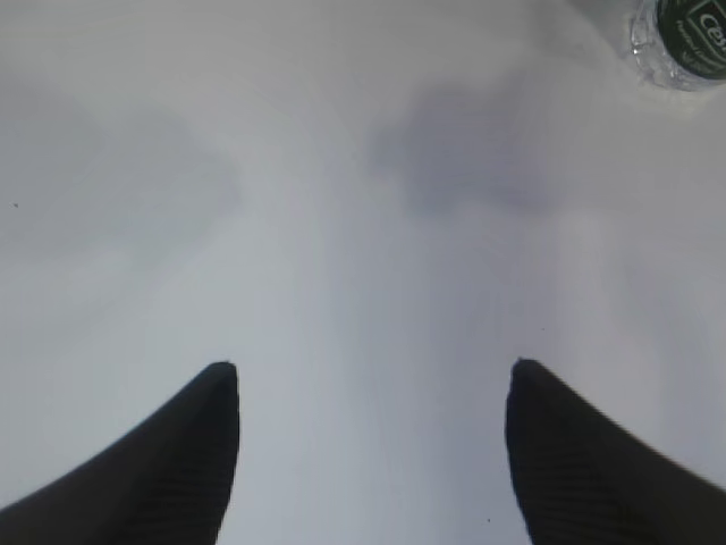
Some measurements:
Q: What translation, sideways and vertical only, points the jaws at the bottle @ (676, 34)?
[A] right 13.7 centimeters, up 7.4 centimeters
[B] right 13.7 centimeters, down 7.4 centimeters
[C] left 13.7 centimeters, down 7.4 centimeters
[D] left 13.7 centimeters, up 7.4 centimeters
A: A
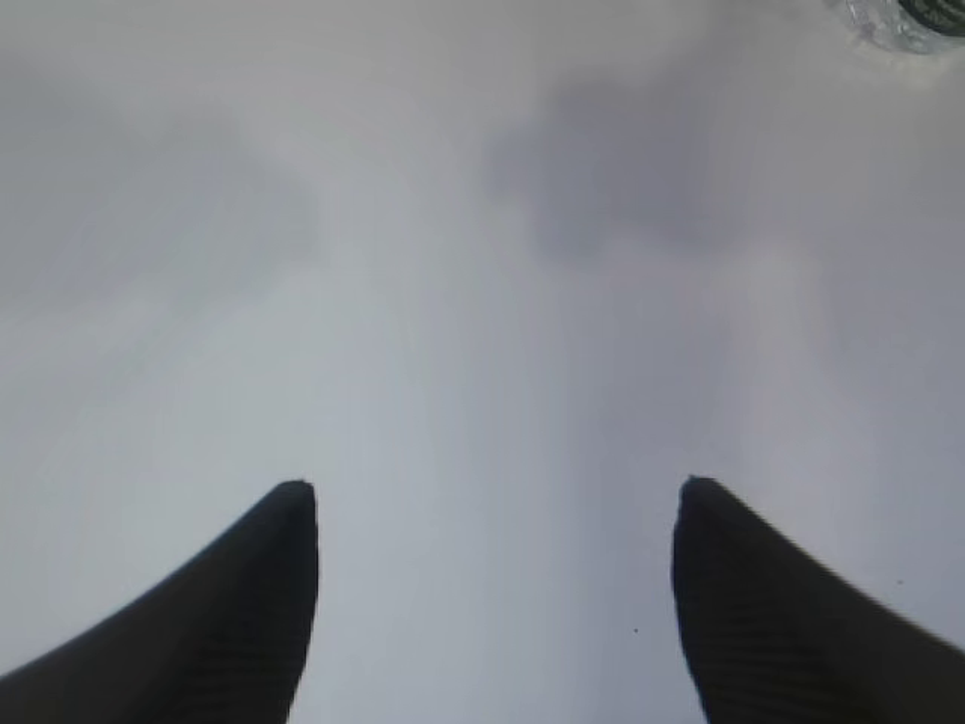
Q: What translation, sideways and vertical only, points the jaws at the bottle @ (909, 26)?
[A] right 14.4 centimeters, up 8.0 centimeters
[B] left 14.4 centimeters, down 8.0 centimeters
[C] right 14.4 centimeters, down 8.0 centimeters
[D] left 14.4 centimeters, up 8.0 centimeters
A: A
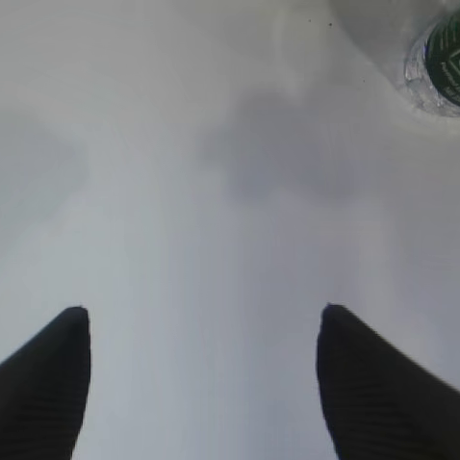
Q: What translation, sideways and vertical only, points the jaws at the bottle @ (455, 63)?
[A] left 13.2 centimeters, down 5.8 centimeters
[B] left 13.2 centimeters, up 5.8 centimeters
[C] right 13.2 centimeters, down 5.8 centimeters
[D] right 13.2 centimeters, up 5.8 centimeters
A: D
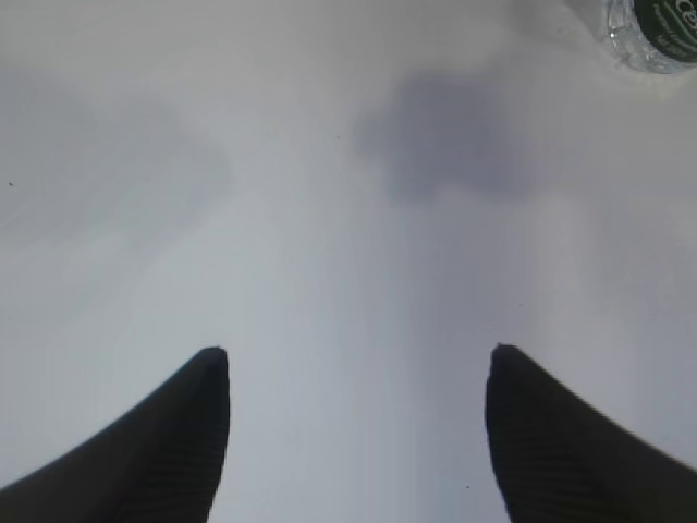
Q: What translation, sideways and vertical only, points the jaws at the bottle @ (651, 33)?
[A] right 13.9 centimeters, up 7.4 centimeters
[B] left 13.9 centimeters, down 7.4 centimeters
[C] left 13.9 centimeters, up 7.4 centimeters
[D] right 13.9 centimeters, down 7.4 centimeters
A: A
